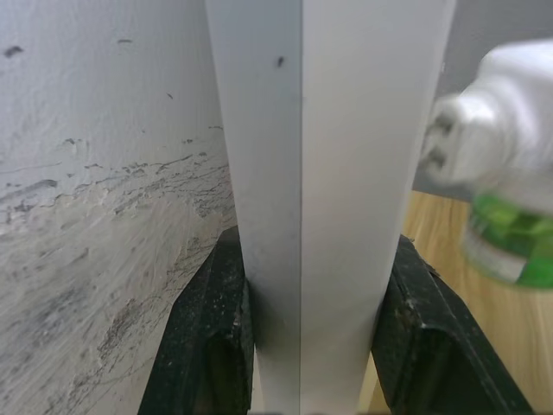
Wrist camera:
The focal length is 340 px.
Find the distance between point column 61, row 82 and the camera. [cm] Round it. Close to 8 cm.
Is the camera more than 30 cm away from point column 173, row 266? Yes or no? no
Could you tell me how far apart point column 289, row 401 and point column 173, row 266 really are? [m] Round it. That's roughly 0.08 m.
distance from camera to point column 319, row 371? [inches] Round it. Close to 3 in.
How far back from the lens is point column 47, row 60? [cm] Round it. I'd say 8 cm.
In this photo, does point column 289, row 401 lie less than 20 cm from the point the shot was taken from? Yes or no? yes
